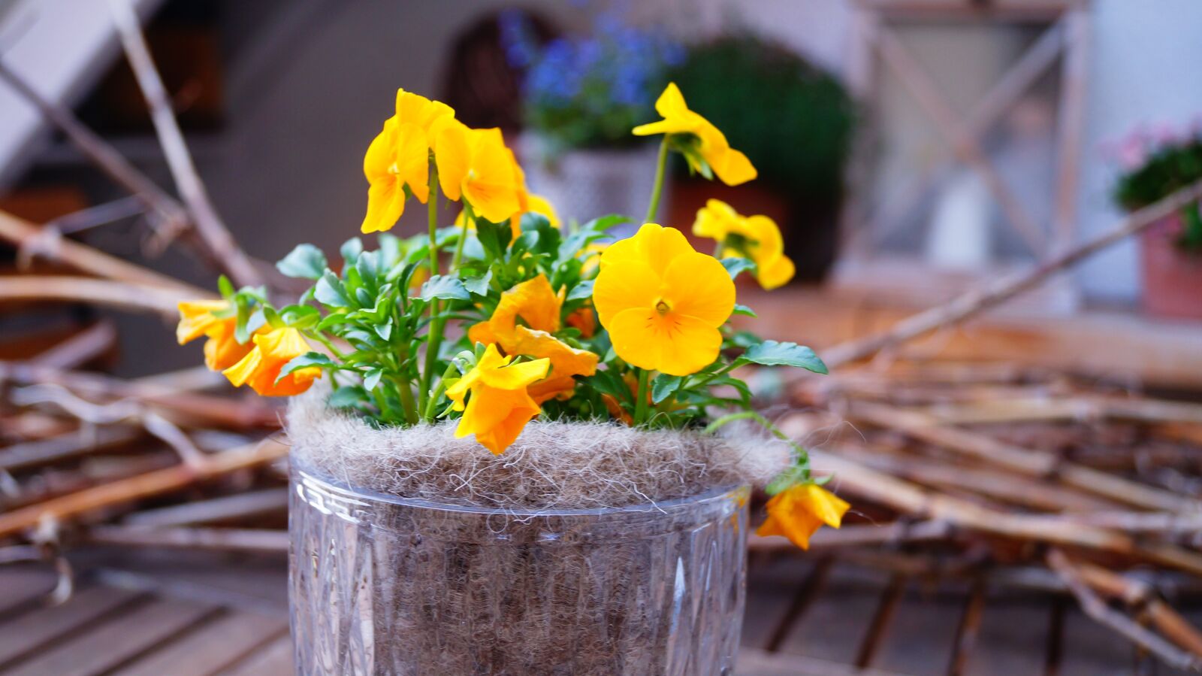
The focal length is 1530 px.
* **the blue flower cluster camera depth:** 1.500 m.
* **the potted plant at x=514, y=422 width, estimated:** 0.187 m.
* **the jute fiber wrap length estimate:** 0.136 m.
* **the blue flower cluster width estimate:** 0.169 m.
